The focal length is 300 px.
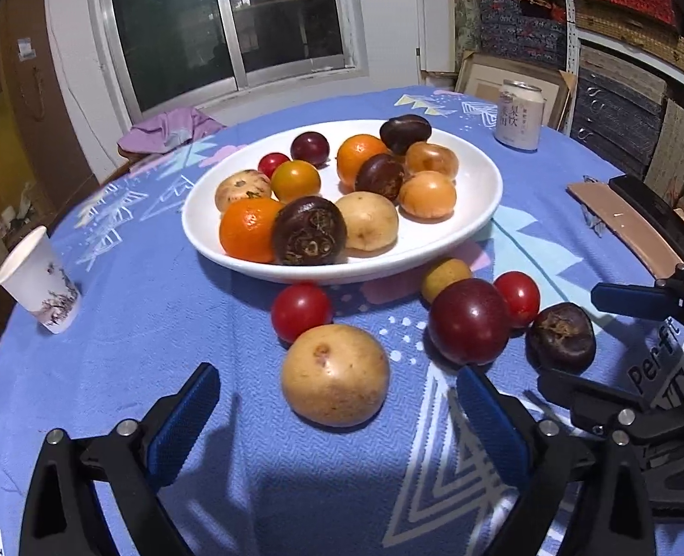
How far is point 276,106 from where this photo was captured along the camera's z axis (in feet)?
3.797

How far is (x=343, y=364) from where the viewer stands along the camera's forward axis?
0.342ft

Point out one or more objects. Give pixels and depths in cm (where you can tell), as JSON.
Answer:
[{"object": "red tomato", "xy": [301, 310], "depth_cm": 13.6}, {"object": "white plate", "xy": [481, 208]}, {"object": "tan round fruit", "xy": [335, 374], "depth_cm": 10.3}, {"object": "dark red plum", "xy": [469, 320], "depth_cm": 11.5}, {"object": "round worktop", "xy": [126, 362], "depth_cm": 15.2}]

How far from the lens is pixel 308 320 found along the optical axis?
5.34 inches

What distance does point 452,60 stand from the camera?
46.16 inches

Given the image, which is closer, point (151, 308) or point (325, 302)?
point (325, 302)

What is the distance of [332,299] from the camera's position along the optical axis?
0.173 m

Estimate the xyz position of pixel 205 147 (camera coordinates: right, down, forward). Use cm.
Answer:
(-22.5, -21.7, 41.7)

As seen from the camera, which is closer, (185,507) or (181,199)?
(185,507)

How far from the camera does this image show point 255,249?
166mm

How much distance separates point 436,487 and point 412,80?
5.351 feet

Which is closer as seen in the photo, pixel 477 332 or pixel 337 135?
pixel 477 332

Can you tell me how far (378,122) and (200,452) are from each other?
0.342m

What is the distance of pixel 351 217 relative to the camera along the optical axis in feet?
0.548

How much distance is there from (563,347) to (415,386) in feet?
0.252

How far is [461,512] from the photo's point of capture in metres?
0.085

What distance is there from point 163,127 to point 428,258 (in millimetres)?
1081

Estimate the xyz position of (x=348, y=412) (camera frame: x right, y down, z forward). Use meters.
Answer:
(0.003, 0.051, 0.103)
